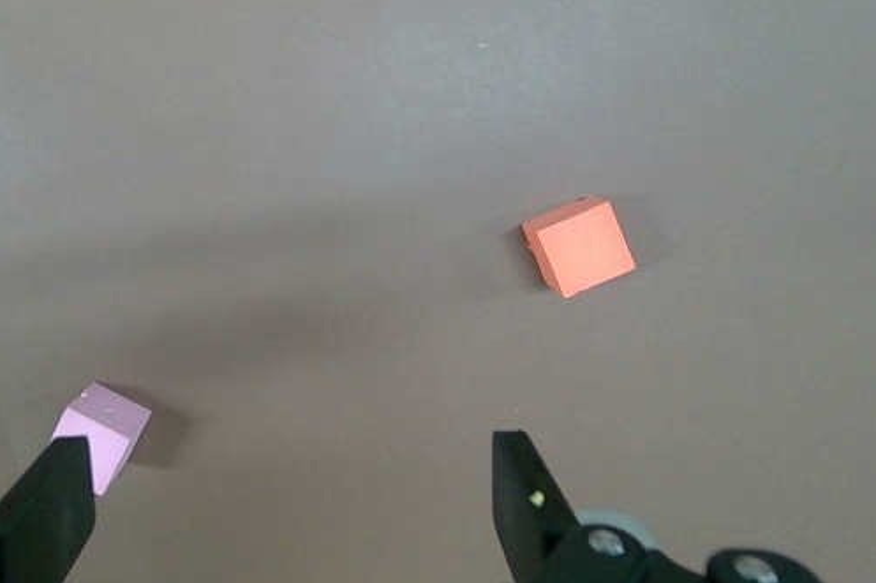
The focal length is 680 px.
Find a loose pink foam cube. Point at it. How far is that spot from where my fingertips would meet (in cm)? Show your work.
Where the fingertips would meet: at (294, 442), depth ~ 16.4 cm
Loose pink foam cube: at (101, 432), depth ~ 57.7 cm
Forward = object depth - fingertip depth = 57.7 - 16.4 = 41.3 cm
Right of the fingertips ~ -19.1 cm
Down from the fingertips ~ 14.2 cm
Distance = sqrt(forward**2 + right**2 + down**2) = sqrt(41.3**2 + (-19.1)**2 + 14.2**2) = 47.7 cm
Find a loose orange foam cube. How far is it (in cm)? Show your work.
Position in the image: (580, 247)
Opposite edges: (538, 262), (621, 228)
Apparent span = sqrt((621 - 538)**2 + (262 - 228)**2) = 90 px
Physical span ~ 7.0 cm
Depth = focal length * physical span / apparent span = 680 * 7.0 / 90 = 52.9 cm
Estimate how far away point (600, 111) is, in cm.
58.5
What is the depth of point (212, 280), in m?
0.621
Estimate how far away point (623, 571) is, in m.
0.097
